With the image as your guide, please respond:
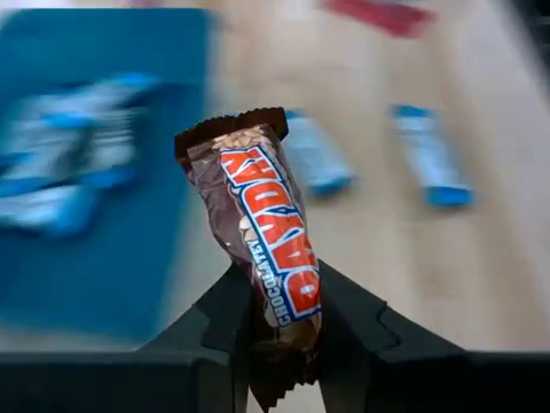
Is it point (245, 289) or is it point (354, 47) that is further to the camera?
point (354, 47)

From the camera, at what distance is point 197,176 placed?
0.314 ft

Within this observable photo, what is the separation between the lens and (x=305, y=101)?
1.084ft

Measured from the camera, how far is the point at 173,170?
0.937ft

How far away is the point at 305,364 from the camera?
0.082 meters

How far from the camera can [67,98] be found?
308 mm

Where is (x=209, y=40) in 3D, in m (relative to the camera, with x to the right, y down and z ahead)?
(-0.054, -0.134, 0.297)

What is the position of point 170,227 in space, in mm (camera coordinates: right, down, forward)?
(-75, 15, 258)

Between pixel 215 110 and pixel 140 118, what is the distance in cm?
6.6

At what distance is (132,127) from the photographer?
12.16 inches

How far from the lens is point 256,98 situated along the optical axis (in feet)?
1.089

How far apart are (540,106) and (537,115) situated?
0.012 metres

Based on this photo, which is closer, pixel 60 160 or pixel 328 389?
pixel 328 389

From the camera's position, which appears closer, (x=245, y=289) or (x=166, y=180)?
(x=245, y=289)

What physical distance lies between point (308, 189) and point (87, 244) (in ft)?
0.527

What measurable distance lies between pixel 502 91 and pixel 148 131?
1.011 ft

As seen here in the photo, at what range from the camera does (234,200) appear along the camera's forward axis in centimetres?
8.9
